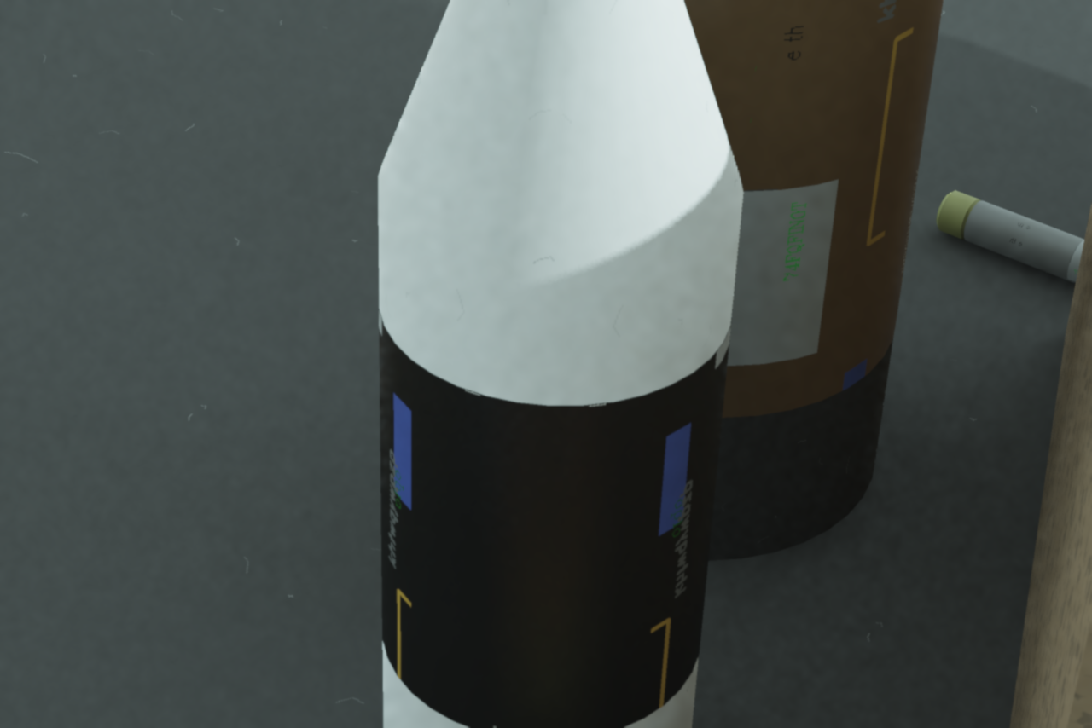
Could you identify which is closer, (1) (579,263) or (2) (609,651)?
(1) (579,263)

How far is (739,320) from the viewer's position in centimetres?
48.7

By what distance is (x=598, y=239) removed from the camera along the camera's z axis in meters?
0.363

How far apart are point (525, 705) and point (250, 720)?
0.085m

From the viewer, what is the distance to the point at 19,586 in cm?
51.1

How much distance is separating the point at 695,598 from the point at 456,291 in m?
0.086

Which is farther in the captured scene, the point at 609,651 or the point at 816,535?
the point at 816,535

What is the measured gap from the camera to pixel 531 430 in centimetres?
38.2

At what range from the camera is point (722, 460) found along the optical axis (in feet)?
1.669

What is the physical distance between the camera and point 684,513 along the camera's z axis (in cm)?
40.6

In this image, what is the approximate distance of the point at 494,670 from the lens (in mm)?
414

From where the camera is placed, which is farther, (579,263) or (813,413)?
(813,413)

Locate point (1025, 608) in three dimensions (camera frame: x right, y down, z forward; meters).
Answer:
(0.104, 0.053, 0.516)

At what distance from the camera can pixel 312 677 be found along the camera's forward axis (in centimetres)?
49.1

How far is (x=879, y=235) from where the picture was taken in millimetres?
492

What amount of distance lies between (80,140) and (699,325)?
12.77 inches

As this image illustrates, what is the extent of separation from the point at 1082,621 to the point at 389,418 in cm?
14.9

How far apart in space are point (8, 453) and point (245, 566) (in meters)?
0.069

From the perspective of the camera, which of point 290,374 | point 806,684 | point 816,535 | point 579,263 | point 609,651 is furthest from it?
point 290,374

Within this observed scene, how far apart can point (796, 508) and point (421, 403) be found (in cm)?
15.5

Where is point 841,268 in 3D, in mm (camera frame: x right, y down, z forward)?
(61, -20, 488)

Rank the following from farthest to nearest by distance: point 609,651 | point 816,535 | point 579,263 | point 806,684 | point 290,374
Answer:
1. point 290,374
2. point 816,535
3. point 806,684
4. point 609,651
5. point 579,263

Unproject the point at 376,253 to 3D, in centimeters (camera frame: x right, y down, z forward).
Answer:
(-4.4, -2.9, 62.0)
